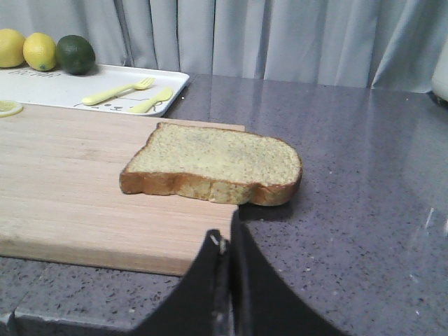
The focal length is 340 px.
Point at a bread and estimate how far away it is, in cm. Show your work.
Pixel: (216, 164)
Endpoints: (134, 156), (301, 173)
Apparent size = sqrt((301 - 134)^2 + (173 - 156)^2) = 168 px
Actual size ≈ 13.9 cm
Distance = focal length * actual size / apparent size = 340 * 13.9 / 168 = 28.1 cm
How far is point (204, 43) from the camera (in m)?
0.727
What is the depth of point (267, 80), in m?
0.732
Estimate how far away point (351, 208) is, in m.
0.301
